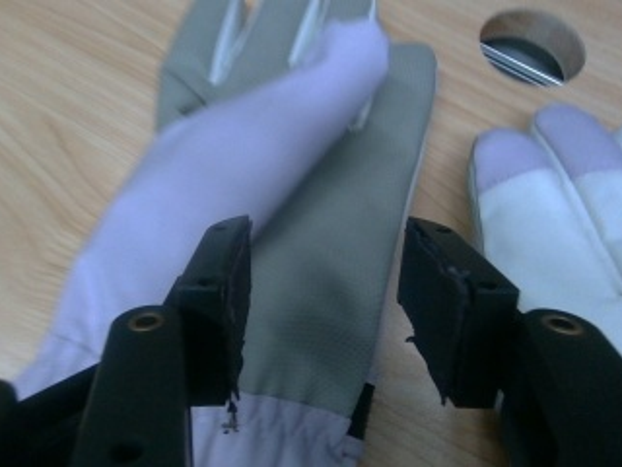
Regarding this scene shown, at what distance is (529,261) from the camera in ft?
0.440

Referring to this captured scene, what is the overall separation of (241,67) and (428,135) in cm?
8.5

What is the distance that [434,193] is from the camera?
0.177 metres

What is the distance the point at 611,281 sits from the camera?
0.411ft

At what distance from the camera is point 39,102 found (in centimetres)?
18.5

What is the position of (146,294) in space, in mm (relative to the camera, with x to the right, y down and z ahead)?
(-41, 15, 102)

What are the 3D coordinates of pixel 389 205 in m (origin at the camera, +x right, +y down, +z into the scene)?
(0.026, -0.010, 0.145)

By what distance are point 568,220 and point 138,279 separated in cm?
12.9

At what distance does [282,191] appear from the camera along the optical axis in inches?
4.45

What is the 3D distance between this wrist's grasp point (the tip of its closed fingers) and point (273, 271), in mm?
15

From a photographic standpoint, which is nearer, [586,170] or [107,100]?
[586,170]

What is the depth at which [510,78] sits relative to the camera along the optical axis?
20.4 cm

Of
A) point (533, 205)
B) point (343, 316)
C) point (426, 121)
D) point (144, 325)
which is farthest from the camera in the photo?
point (426, 121)

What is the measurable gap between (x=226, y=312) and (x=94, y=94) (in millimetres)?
165

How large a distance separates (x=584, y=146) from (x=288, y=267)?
0.115 meters

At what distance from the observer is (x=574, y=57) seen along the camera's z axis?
21.3 centimetres

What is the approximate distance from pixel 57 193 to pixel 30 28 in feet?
0.325

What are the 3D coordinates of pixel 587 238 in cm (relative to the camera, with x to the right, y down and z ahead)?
(8.4, 0.1, 13.3)

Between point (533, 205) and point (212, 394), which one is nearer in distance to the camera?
point (212, 394)

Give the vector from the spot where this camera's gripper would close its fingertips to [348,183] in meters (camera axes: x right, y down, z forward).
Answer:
(0.011, -0.023, 0.032)

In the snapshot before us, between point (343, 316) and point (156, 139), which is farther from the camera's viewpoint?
point (156, 139)

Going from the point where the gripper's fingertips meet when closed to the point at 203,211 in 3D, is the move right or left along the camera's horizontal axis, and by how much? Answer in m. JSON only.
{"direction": "left", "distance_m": 0.030}

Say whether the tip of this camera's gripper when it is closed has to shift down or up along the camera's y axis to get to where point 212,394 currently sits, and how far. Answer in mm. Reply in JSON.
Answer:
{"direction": "down", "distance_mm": 22}

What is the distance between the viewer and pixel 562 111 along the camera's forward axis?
171 mm

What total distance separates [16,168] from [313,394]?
0.155 metres

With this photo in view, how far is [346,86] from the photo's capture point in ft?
0.385

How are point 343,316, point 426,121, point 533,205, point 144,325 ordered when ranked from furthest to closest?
point 426,121 → point 533,205 → point 343,316 → point 144,325
